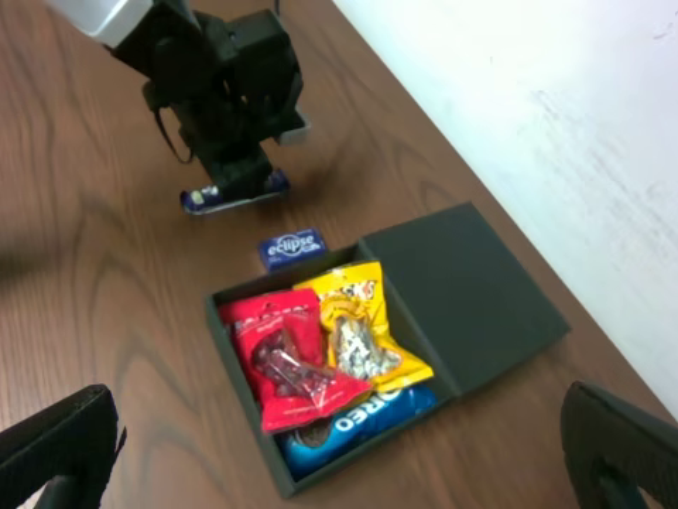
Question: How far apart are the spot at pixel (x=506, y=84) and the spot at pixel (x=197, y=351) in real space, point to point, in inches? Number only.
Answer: 23.3

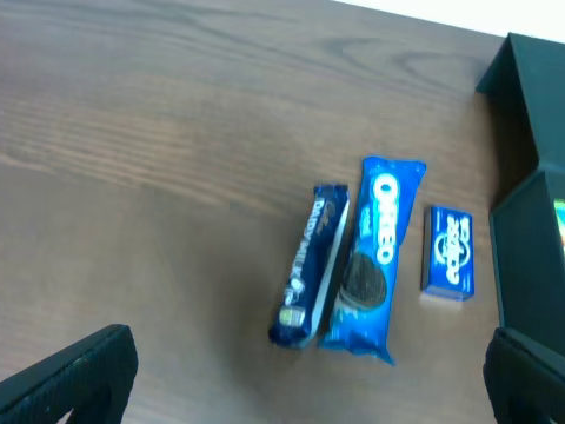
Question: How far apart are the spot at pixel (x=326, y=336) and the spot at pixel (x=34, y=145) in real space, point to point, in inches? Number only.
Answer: 12.5

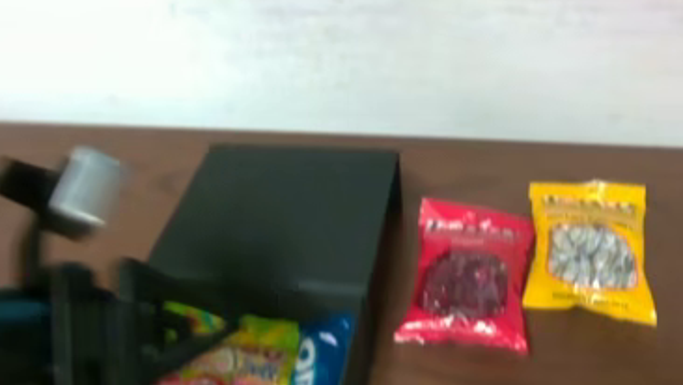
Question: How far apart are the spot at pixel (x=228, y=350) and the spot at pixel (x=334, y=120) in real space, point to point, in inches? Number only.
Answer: 14.6

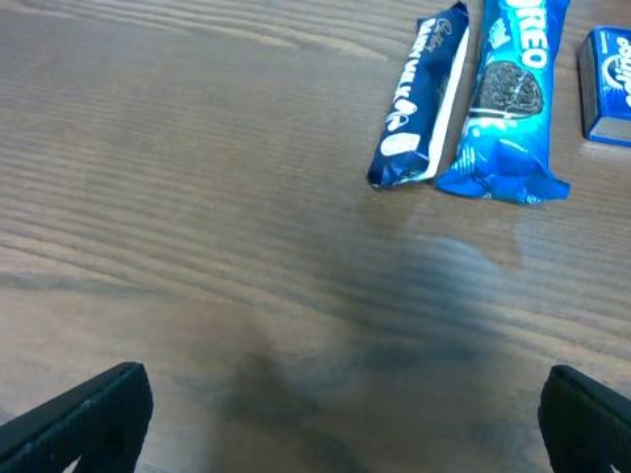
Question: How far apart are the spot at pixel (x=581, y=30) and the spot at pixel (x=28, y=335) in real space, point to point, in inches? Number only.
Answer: 14.8

